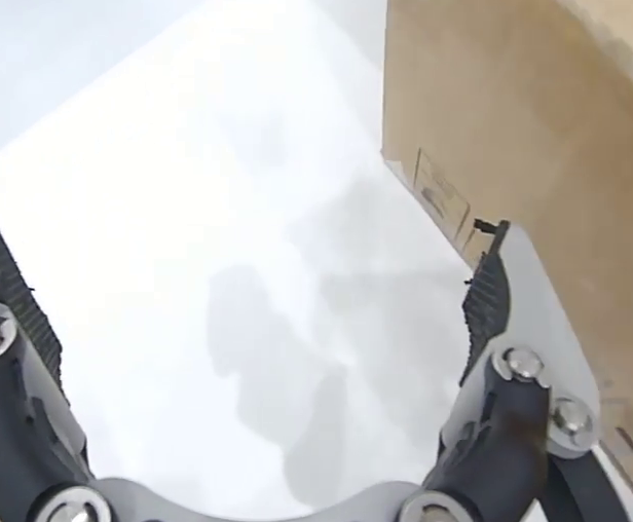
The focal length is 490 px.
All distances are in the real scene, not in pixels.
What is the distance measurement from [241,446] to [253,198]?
125 mm

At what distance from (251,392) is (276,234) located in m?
0.080

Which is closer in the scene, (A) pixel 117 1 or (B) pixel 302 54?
(B) pixel 302 54

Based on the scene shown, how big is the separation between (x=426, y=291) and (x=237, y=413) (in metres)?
0.108

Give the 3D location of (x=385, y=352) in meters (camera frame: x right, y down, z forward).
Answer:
(0.032, 0.043, 0.245)

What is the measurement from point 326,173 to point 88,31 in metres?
1.190

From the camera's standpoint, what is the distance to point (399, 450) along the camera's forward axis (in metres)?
0.233

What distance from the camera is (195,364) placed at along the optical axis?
0.249 meters

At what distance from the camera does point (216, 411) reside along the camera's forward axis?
24.3cm

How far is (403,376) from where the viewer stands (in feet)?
0.792

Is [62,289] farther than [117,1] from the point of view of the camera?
No

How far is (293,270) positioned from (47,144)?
7.15 inches

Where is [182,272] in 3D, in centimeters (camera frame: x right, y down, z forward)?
(-7.2, 0.7, 26.3)

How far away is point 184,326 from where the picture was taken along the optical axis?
255 mm

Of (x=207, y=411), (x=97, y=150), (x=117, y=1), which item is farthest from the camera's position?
(x=117, y=1)

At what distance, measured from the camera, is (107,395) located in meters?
0.248

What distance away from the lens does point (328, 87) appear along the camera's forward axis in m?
0.286

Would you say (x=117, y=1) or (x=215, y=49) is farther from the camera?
(x=117, y=1)

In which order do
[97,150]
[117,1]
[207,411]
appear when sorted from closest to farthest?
[207,411]
[97,150]
[117,1]

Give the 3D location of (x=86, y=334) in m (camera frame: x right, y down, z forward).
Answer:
(-0.123, 0.040, 0.257)

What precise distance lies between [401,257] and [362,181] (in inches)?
1.82

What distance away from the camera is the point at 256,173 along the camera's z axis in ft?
0.903

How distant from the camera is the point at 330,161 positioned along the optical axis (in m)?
0.274
